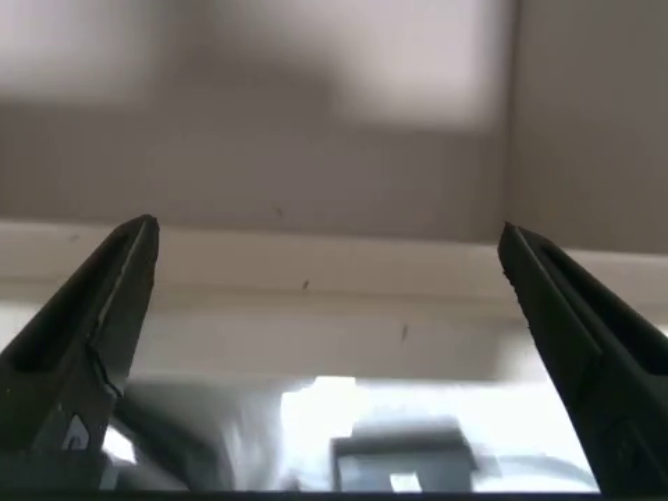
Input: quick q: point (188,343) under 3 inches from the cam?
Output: no
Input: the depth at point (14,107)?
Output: 9.9 inches
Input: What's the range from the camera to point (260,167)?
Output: 10.7 inches
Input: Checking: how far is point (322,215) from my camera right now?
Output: 10.9 inches
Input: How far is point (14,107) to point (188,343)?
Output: 8.8 inches
